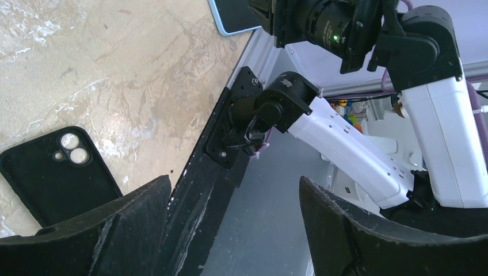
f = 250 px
Tell me the sideways distance I'd have to cover to line up with the black phone case at (61, 188). [cm]
=> left by 18.3 cm
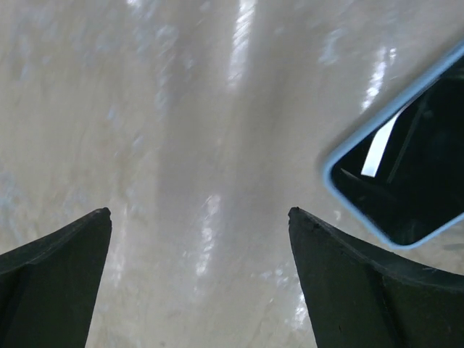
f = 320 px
Tell me the sideways distance I'd have to cover to line up with the phone. [cm]
=> right by 12.0 cm
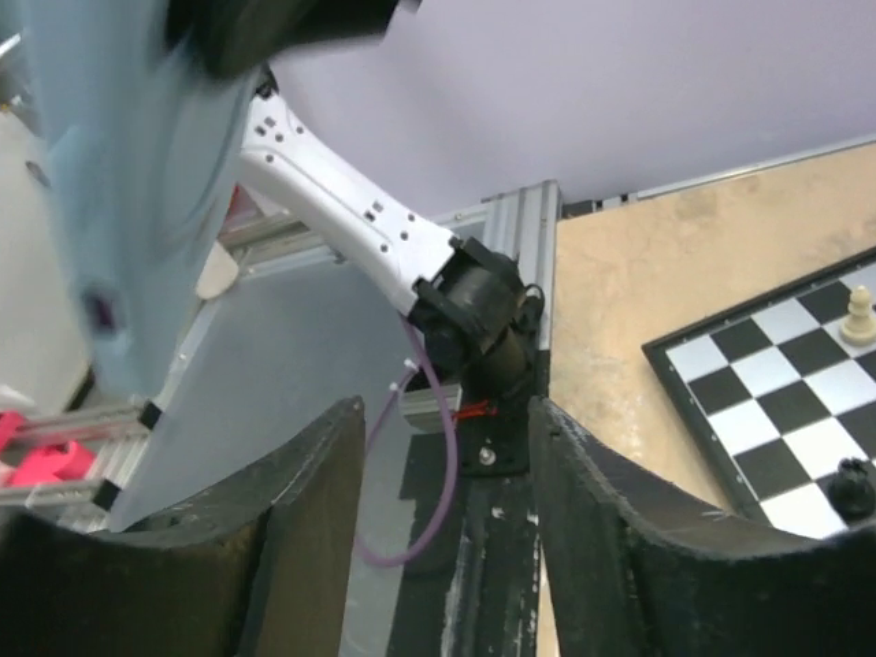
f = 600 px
Tell me the sideways distance I'd have to cover to line up with the chessboard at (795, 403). [cm]
=> right by 24.1 cm
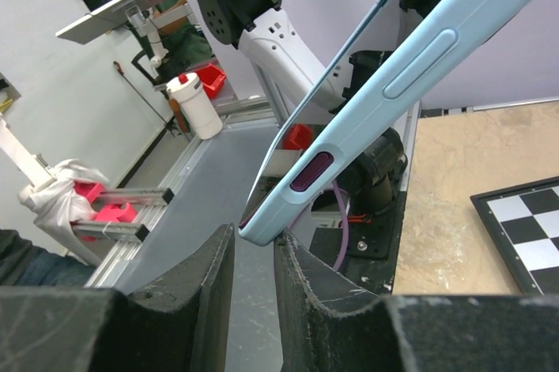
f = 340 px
Tell me the sideways distance I'd have to cover to line up with the chessboard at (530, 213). [cm]
=> right by 33.5 cm
